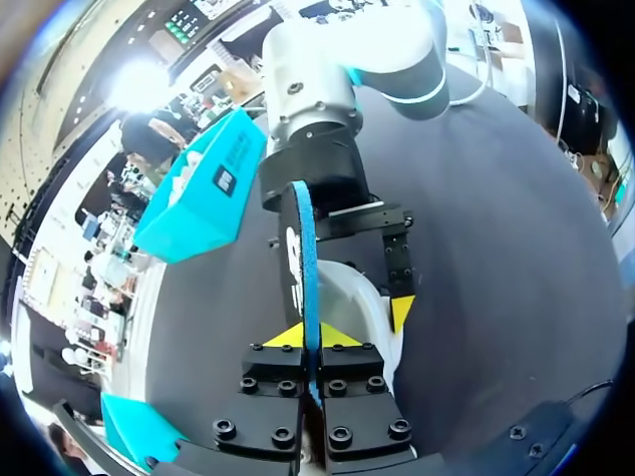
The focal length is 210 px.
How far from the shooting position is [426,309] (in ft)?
0.607

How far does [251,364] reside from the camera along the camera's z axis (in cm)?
7.0

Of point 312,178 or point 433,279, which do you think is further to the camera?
point 433,279

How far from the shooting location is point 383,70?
6.24 inches

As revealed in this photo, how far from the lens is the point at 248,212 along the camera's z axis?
0.416m

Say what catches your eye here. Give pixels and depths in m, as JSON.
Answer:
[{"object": "blue insole", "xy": [307, 248], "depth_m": 0.092}]

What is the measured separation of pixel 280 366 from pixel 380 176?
29.2cm

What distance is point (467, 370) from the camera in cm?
13.2

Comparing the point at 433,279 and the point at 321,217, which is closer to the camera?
the point at 321,217

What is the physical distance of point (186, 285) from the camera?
0.405 meters

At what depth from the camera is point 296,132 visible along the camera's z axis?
0.554 ft

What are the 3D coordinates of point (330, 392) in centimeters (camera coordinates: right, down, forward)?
(0.5, 5.6, 6.2)

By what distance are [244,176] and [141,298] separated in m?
3.527

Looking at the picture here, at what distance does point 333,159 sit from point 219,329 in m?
0.312

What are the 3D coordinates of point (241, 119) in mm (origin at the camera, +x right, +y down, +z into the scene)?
(-199, -314, 472)

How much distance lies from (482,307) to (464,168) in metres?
0.190

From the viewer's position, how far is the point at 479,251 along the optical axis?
183 millimetres

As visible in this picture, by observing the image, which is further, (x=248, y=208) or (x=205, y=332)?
(x=248, y=208)
